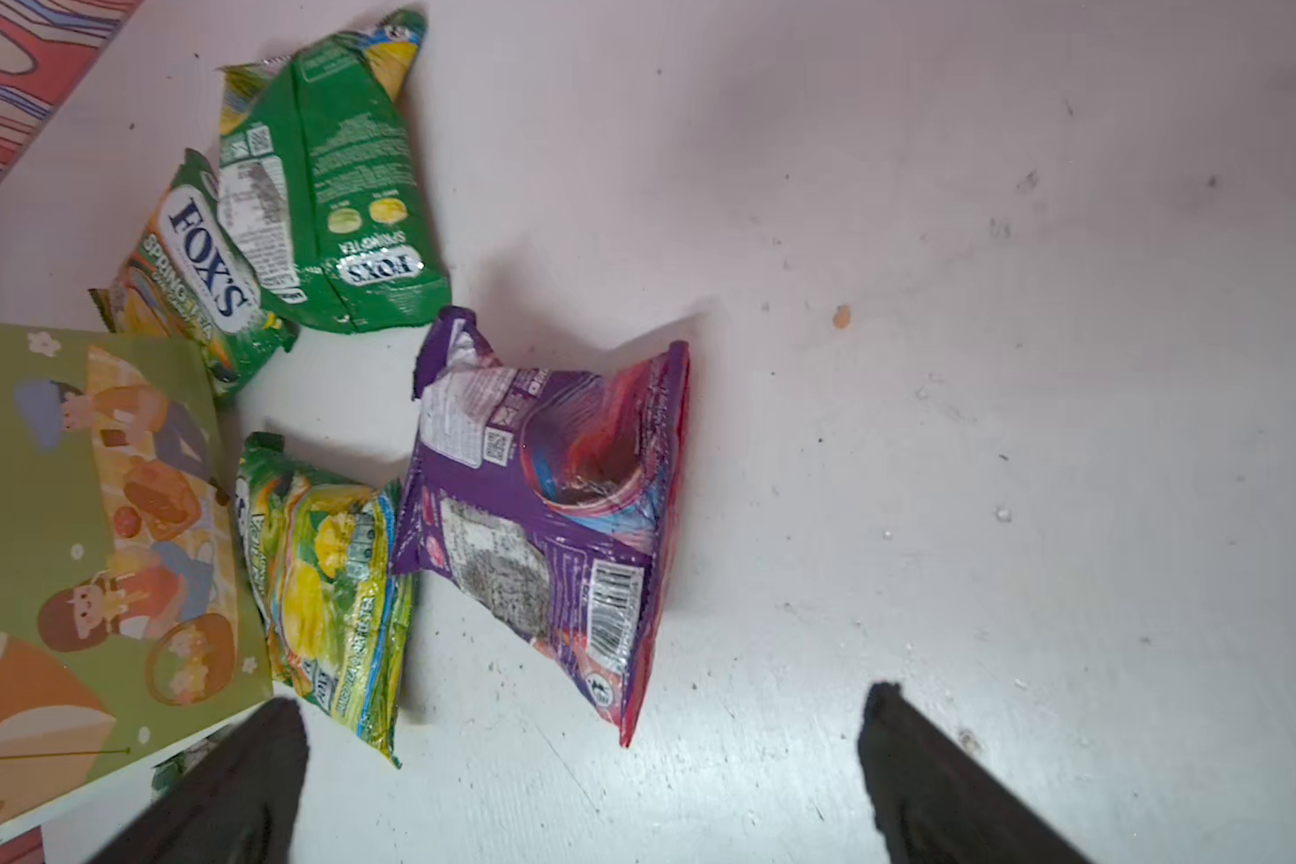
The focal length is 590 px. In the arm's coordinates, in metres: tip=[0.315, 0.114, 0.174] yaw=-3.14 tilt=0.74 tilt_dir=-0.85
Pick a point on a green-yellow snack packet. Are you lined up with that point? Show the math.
Green-yellow snack packet: at (316, 519)
Where the gripper would land if lowered straight down: (770, 556)
Error right in the image ≈ -0.213 m
Error up in the image ≈ 0.004 m
Image right, in the arm's axes = (cos(yaw), sin(yaw)) = (cos(-3.14), sin(-3.14)) = (-1.000, -0.002)
Image up, in the arm's axes = (-sin(yaw), cos(yaw)) = (0.002, -1.000)
Move = error right × image right + error up × image up = -0.213 × (-1.000, -0.002) + 0.004 × (0.002, -1.000) = (0.213, -0.004) m
Goal = tip + move = (0.315, 0.114) + (0.213, -0.004) = (0.528, 0.110) m
Length of the move = √(0.213² + (-0.004)²) = 0.213 m
Lined up (within 0.02 m)? 0.213 ≥ 0.02, so no
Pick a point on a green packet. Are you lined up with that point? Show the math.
Green packet: at (327, 222)
Where the gripper would land if lowered straight down: (770, 556)
Error right in the image ≈ -0.201 m
Error up in the image ≈ 0.142 m
Image right, in the arm's axes = (cos(yaw), sin(yaw)) = (cos(-3.14), sin(-3.14)) = (-1.000, -0.002)
Image up, in the arm's axes = (-sin(yaw), cos(yaw)) = (0.002, -1.000)
Move = error right × image right + error up × image up = -0.201 × (-1.000, -0.002) + 0.142 × (0.002, -1.000) = (0.201, -0.142) m
Goal = tip + move = (0.315, 0.114) + (0.201, -0.142) = (0.516, -0.028) m
Length of the move = √(0.201² + (-0.142)²) = 0.246 m
Lined up (within 0.02 m)? 0.246 ≥ 0.02, so no
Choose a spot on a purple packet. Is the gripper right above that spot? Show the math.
Purple packet: at (539, 497)
Where the gripper would land if lowered straight down: (770, 556)
Error right in the image ≈ -0.069 m
Error up in the image ≈ 0.022 m
Image right, in the arm's axes = (cos(yaw), sin(yaw)) = (cos(-3.14), sin(-3.14)) = (-1.000, -0.002)
Image up, in the arm's axes = (-sin(yaw), cos(yaw)) = (0.002, -1.000)
Move = error right × image right + error up × image up = -0.069 × (-1.000, -0.002) + 0.022 × (0.002, -1.000) = (0.069, -0.022) m
Goal = tip + move = (0.315, 0.114) + (0.069, -0.022) = (0.384, 0.092) m
Length of the move = √(0.069² + (-0.022)²) = 0.072 m
Lined up (within 0.02 m)? 0.072 ≥ 0.02, so no
